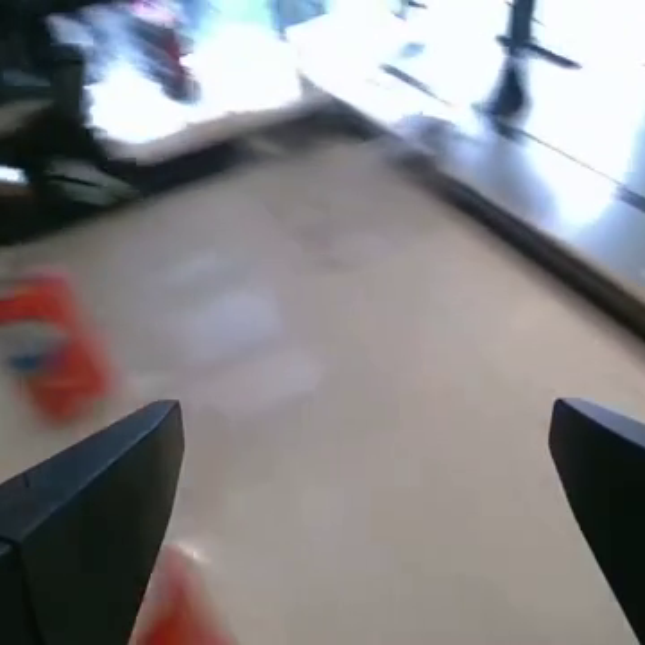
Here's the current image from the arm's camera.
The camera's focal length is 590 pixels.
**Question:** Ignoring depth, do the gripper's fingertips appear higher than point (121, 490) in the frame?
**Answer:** yes

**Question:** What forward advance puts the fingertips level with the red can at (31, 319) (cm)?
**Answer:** 24.5 cm

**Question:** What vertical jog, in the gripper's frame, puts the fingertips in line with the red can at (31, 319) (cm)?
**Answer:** down 7.1 cm

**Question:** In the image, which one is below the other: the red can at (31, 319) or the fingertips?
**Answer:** the fingertips

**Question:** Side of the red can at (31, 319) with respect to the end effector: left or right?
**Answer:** left

